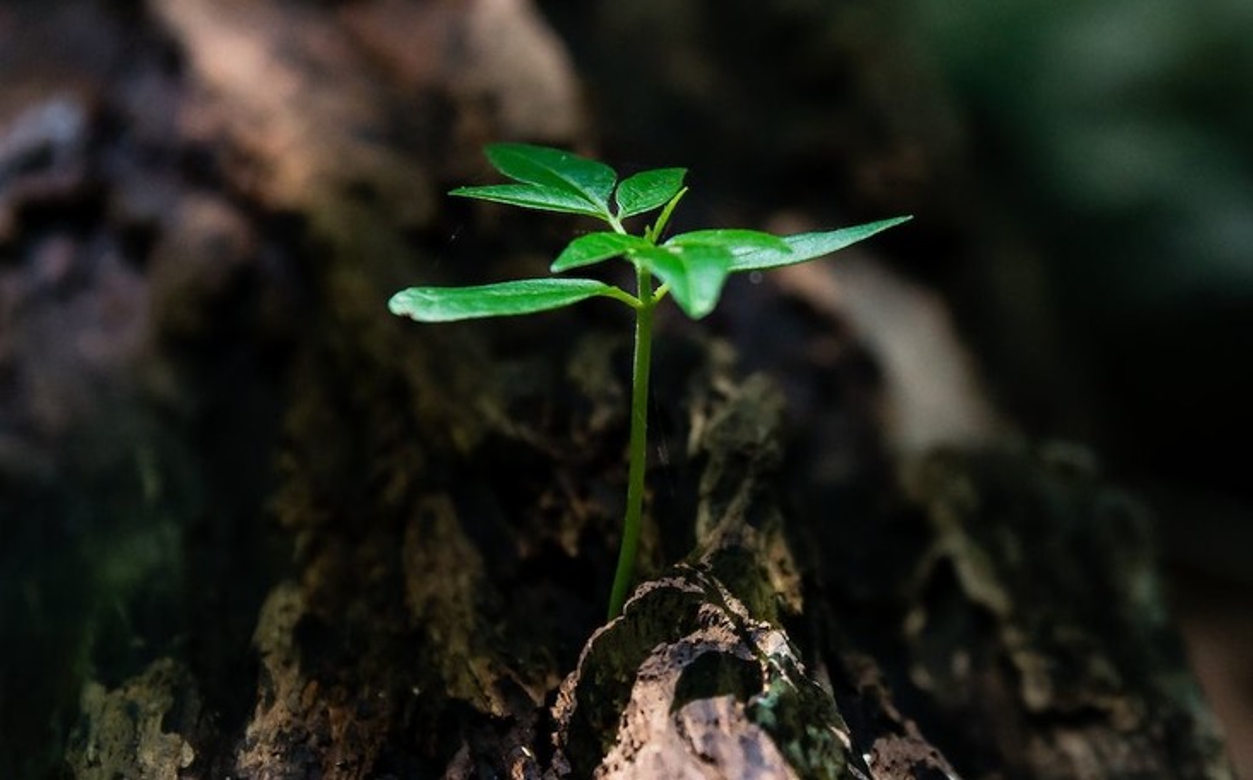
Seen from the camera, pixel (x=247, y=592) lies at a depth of twenty-five centimetres.
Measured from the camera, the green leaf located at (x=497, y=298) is nineteen centimetres away.
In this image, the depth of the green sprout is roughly eighteen centimetres.
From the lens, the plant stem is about twenty-one centimetres away.
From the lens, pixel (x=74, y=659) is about twenty-four centimetres away.
